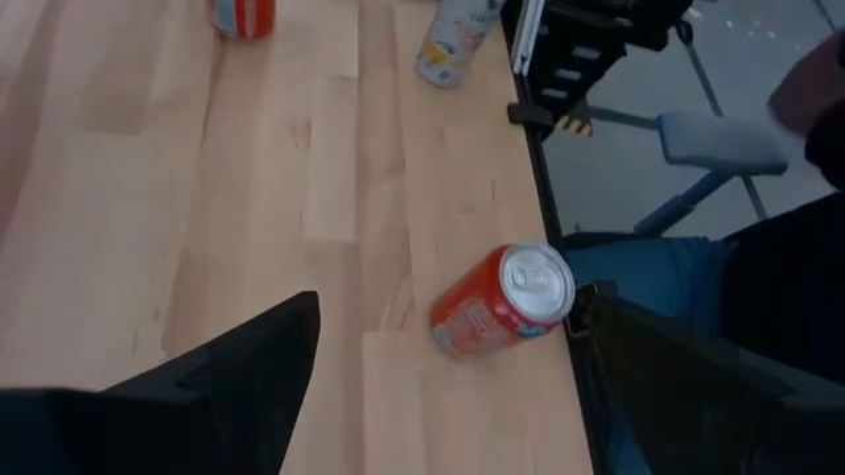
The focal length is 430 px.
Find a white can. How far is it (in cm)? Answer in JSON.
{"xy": [465, 20], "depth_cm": 40.5}
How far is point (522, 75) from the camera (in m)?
0.539
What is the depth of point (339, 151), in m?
0.409
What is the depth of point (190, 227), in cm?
33.7
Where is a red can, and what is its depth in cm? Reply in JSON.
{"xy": [506, 304], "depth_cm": 26.5}
